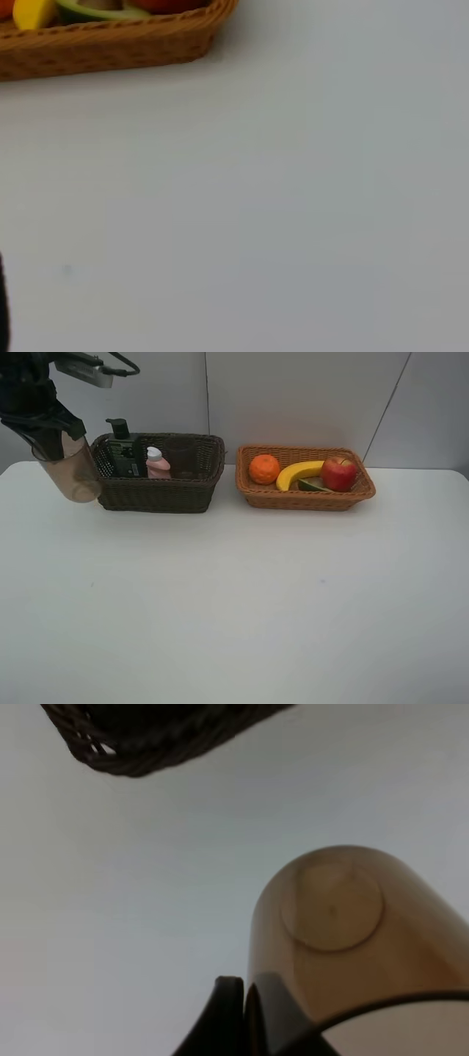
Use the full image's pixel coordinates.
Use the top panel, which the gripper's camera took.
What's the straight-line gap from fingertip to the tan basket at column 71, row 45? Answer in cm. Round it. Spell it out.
forty centimetres
